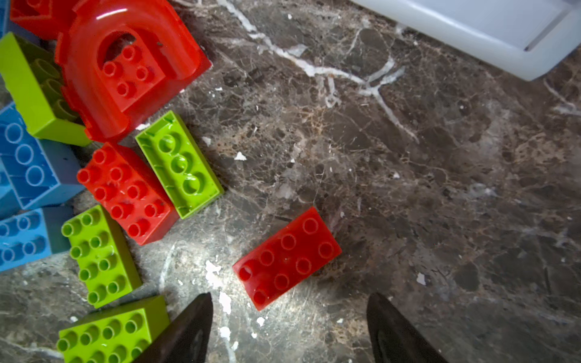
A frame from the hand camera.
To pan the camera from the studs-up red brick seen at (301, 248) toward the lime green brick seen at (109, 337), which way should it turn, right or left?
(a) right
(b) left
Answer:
(b)
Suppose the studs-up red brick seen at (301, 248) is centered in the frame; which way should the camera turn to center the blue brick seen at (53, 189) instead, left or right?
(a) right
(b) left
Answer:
(b)
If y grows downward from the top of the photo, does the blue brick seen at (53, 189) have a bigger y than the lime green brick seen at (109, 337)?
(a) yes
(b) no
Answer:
(b)
